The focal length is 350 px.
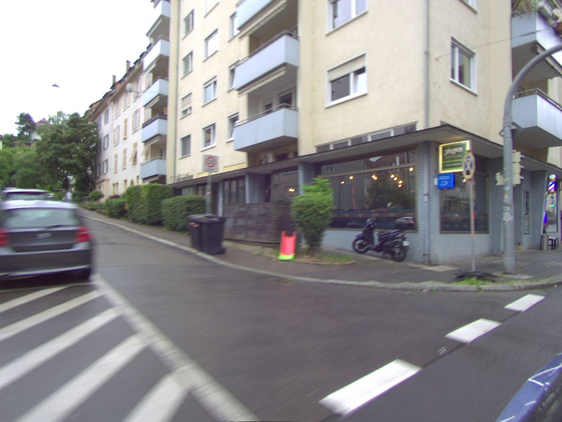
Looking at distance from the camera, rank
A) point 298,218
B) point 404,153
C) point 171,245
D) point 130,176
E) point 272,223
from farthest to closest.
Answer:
1. point 130,176
2. point 404,153
3. point 171,245
4. point 272,223
5. point 298,218

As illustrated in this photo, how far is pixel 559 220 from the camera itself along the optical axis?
17662 millimetres

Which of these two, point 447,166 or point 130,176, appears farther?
point 130,176

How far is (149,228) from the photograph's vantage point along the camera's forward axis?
1754cm

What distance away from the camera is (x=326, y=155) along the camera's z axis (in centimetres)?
1250

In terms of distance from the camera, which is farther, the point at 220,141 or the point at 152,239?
the point at 220,141

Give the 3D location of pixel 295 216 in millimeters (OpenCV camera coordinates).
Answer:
(393, 140, 9606)

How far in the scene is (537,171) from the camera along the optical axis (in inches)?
600

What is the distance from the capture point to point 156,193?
59.8 feet

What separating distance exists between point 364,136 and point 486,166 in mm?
4448

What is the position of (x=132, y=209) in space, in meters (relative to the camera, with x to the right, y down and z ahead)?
(-8.76, -0.10, 20.08)

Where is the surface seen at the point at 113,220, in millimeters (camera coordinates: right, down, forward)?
(-10865, 580, 21989)

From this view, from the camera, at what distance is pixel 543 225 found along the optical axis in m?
15.0

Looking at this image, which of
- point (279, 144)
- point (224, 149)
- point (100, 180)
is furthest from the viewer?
point (100, 180)

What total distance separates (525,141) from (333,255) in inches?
392

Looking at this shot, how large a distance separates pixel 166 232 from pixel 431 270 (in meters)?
11.0

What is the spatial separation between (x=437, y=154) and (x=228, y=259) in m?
7.04

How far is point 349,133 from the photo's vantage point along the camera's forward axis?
12.4 meters

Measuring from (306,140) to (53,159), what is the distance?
42099mm

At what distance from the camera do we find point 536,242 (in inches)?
597

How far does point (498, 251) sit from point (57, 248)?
13.1 metres

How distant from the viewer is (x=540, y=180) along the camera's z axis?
597 inches

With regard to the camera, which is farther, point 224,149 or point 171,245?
point 224,149
